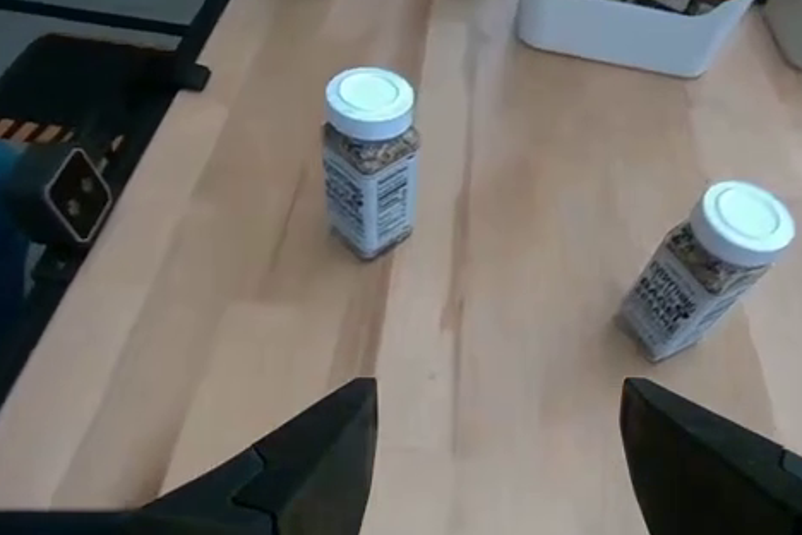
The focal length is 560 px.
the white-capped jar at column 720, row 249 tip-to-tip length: 106 mm
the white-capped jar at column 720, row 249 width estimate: 48 mm
